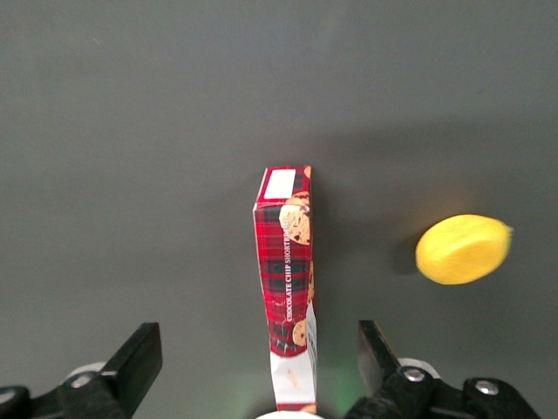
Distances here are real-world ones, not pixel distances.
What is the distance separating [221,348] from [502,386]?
1.224 ft

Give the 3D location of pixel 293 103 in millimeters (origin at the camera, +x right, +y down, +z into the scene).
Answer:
(10, -95, 289)

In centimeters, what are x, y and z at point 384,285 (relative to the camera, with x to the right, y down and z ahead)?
(11.4, 8.0, 37.7)

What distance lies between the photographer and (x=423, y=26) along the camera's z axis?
261 millimetres

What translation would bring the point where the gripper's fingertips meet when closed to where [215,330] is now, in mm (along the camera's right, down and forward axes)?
(-67, 88, 243)

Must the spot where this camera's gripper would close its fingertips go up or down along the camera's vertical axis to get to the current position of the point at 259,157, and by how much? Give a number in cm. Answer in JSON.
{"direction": "up", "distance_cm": 10.4}

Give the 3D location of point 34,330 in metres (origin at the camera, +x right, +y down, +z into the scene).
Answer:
(-0.305, 0.144, 0.415)

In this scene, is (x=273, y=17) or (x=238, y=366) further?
(x=238, y=366)

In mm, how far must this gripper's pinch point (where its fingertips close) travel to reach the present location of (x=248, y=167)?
181

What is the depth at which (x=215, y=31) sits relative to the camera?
10.49 inches

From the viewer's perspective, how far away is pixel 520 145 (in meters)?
0.300

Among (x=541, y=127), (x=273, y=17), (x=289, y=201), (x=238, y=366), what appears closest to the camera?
(x=289, y=201)

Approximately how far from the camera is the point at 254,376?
0.439m

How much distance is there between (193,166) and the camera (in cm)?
31.8

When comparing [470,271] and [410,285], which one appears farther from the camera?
[410,285]

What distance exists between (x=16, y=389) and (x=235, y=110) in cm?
24.3

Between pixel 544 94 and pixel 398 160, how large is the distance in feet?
0.414

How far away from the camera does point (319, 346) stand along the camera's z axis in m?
0.415

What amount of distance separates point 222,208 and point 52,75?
182mm

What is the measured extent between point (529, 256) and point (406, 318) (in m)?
0.144

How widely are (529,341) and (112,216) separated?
1.628ft

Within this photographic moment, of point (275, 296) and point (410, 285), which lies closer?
point (275, 296)

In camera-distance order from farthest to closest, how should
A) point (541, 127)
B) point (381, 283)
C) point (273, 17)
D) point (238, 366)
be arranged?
point (238, 366) > point (381, 283) > point (541, 127) > point (273, 17)

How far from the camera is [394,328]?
0.403 metres

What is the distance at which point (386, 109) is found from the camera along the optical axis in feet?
0.948

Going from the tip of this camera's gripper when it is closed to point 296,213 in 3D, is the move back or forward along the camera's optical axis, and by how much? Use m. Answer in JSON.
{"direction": "forward", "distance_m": 0.066}

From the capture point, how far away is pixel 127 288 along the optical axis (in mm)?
383
